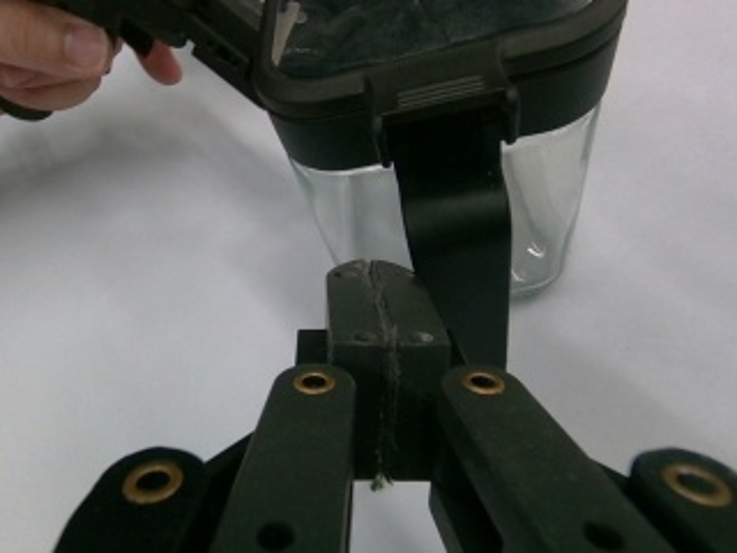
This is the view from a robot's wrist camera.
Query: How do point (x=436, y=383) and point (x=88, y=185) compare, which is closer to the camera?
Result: point (x=436, y=383)
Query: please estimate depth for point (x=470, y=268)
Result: about 87 millimeters
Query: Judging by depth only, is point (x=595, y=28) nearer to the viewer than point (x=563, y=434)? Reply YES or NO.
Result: NO
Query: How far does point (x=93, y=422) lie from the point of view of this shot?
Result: about 164 millimeters
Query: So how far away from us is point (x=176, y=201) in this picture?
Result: about 220 millimeters
